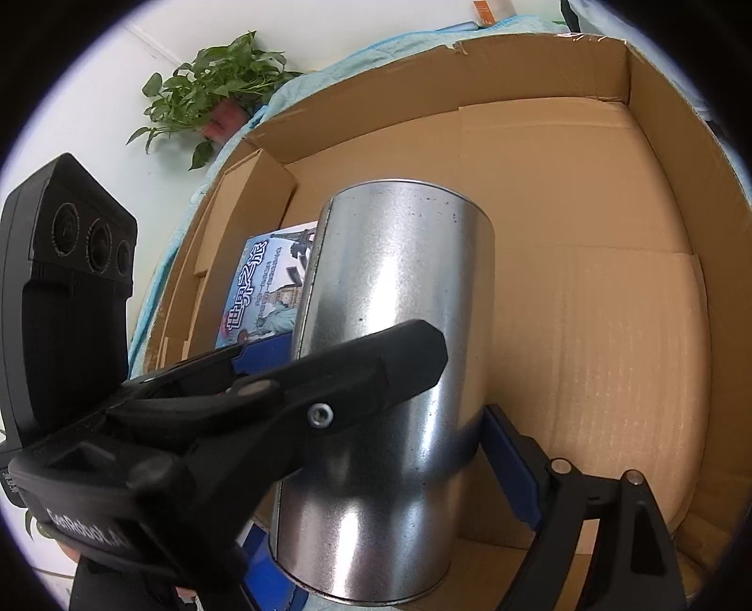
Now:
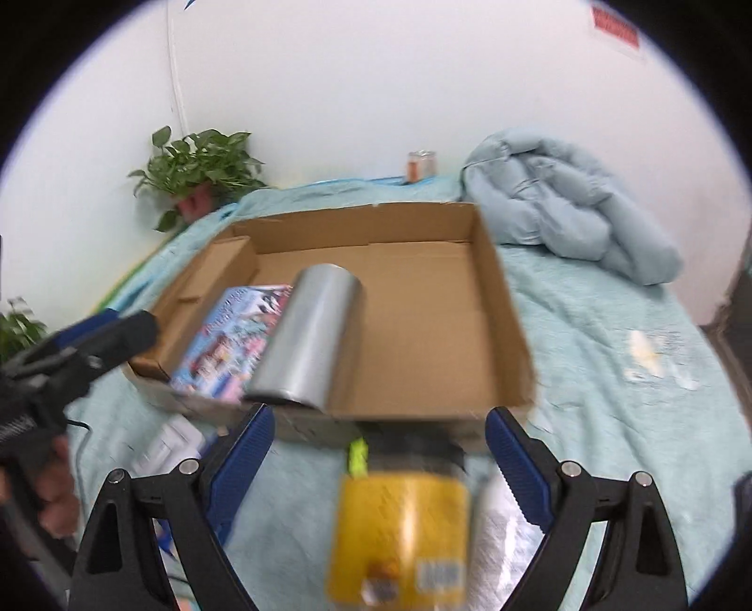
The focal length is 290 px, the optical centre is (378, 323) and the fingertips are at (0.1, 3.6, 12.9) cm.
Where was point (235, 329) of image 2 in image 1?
[260, 324]
